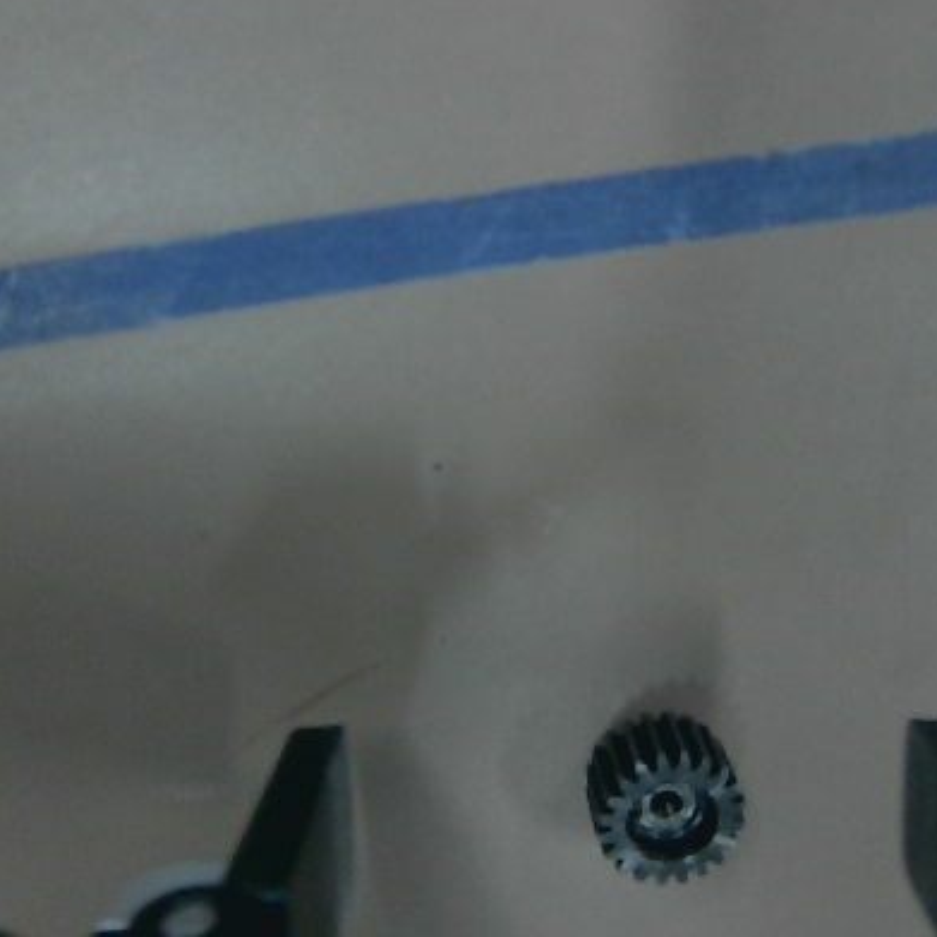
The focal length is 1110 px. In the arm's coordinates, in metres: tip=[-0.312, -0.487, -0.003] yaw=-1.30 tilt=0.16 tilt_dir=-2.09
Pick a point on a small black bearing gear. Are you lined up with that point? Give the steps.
Small black bearing gear: pixel (667, 801)
Where the gripper would land: (622, 764)
Offset right in the picture ≈ 0.007 m
Offset up in the picture ≈ -0.006 m
Picture right, in the arm's axes = (cos(yaw), sin(yaw)) = (cos(-1.30), sin(-1.30)) = (0.267, -0.964)
Picture up, in the arm's axes = (-sin(yaw), cos(yaw)) = (0.964, 0.267)
Move = offset right × picture right + offset up × picture up = 0.007 × (0.267, -0.964) + (-0.006) × (0.964, 0.267) = (-0.004, -0.008) m
New position = tip + move = (-0.312, -0.487) + (-0.004, -0.008) = (-0.316, -0.495) m
Length of the move = √((-0.004)² + (-0.008)²) = 0.009 m
Lined up (within 0.02 m)? 0.009 < 0.02, so yes
